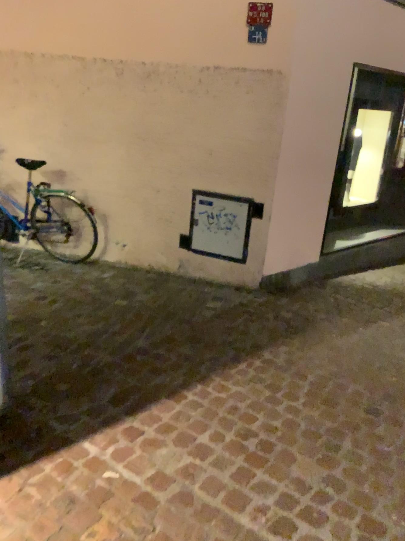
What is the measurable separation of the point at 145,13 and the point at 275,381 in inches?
116

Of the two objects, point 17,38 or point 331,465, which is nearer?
point 331,465

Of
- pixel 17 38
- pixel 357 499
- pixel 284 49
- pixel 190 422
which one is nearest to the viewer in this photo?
pixel 357 499

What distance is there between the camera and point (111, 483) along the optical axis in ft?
5.93

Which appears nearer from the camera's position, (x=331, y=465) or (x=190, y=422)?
(x=331, y=465)

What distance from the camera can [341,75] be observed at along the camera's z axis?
3816mm

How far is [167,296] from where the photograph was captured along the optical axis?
379 centimetres

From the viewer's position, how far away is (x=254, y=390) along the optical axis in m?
2.55

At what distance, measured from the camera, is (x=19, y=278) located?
408cm

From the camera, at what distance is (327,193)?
423cm

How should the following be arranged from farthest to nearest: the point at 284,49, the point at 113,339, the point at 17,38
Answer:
1. the point at 17,38
2. the point at 284,49
3. the point at 113,339

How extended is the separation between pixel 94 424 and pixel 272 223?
2238mm

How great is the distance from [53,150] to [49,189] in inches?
14.2

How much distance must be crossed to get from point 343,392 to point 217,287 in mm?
1667

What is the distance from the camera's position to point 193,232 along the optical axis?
4115 mm

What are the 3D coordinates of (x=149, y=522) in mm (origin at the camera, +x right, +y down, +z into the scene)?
(-178, 848, 1651)

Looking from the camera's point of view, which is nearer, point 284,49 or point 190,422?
point 190,422

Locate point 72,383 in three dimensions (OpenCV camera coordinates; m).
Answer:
(-0.66, 0.57, 2.47)

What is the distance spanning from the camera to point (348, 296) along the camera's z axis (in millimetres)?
4149

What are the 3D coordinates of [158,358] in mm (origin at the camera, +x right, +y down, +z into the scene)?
(-250, 501, 2794)

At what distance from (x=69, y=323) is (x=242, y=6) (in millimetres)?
2531

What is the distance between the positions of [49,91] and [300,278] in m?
2.78

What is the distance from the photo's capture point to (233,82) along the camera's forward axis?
3625 millimetres
